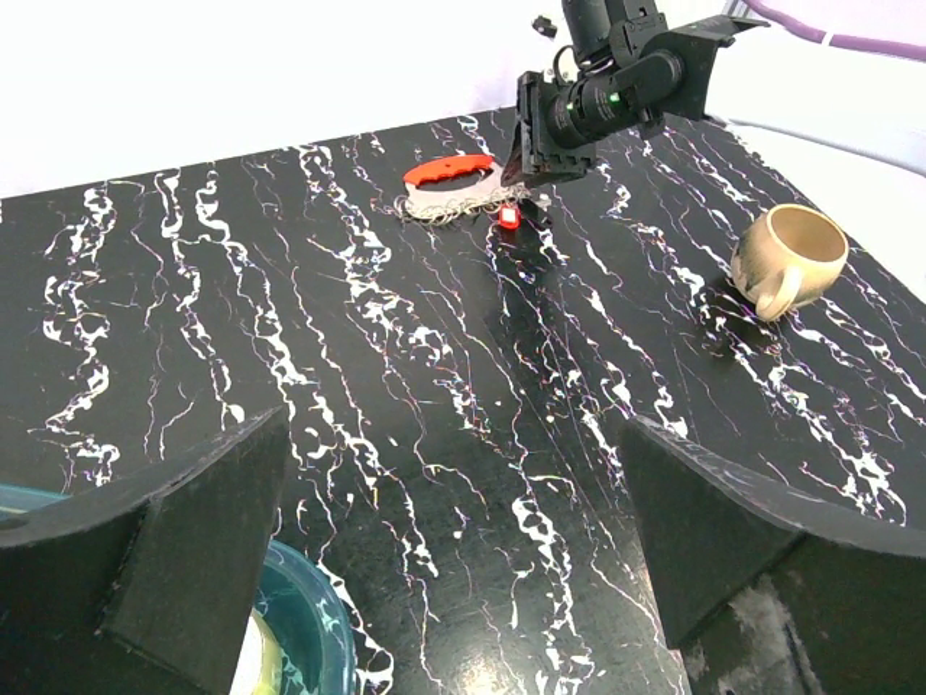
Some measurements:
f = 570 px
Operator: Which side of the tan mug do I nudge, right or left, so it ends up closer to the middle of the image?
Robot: Right.
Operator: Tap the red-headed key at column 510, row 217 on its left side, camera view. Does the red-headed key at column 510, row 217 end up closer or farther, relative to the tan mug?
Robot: Closer.
